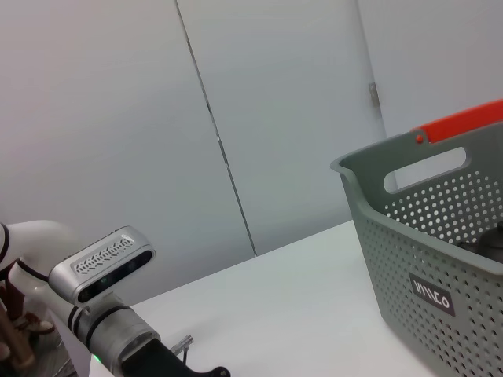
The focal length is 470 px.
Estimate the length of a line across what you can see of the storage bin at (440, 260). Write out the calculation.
Physical size: about 25.4 cm
Edges: (416, 128), (416, 355)
Apparent size = 355 - 128 = 227 px
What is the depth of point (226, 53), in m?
0.836
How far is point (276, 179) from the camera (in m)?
0.902
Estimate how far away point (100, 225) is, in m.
0.878
